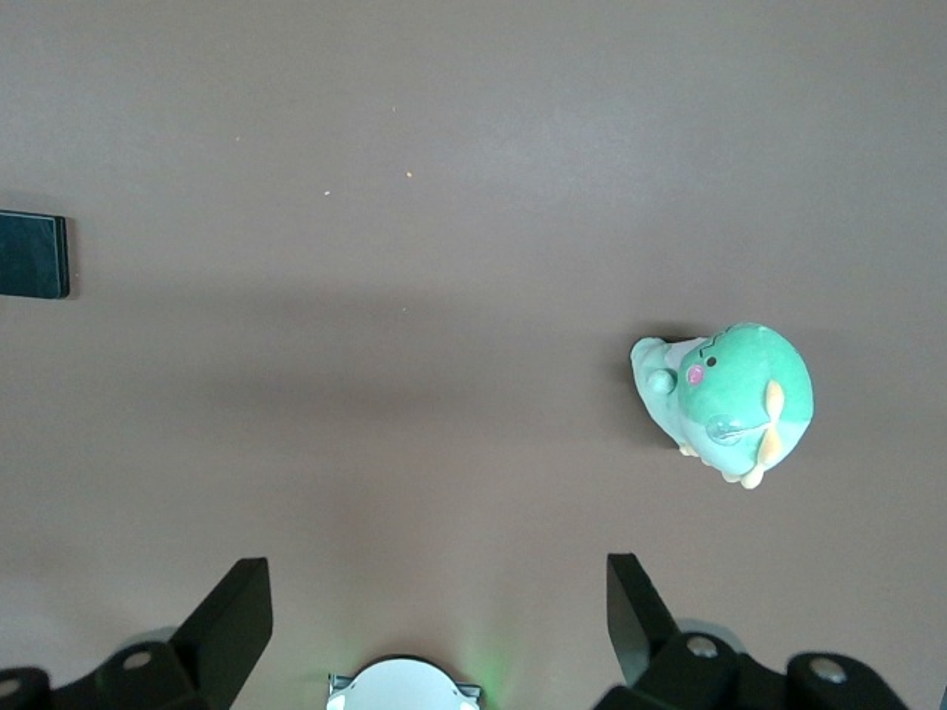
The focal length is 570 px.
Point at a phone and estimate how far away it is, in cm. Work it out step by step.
Location: (33, 256)
Opposite edges: (35, 213), (35, 298)
Apparent size = 298 - 213 = 85 px
Actual size: about 8.3 cm
Distance from the camera = focal length * actual size / apparent size = 570 * 8.3 / 85 = 55.7 cm
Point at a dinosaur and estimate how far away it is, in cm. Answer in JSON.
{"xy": [728, 401], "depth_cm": 43.9}
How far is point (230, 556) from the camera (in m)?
0.664
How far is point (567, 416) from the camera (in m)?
0.622
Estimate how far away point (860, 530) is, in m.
0.657
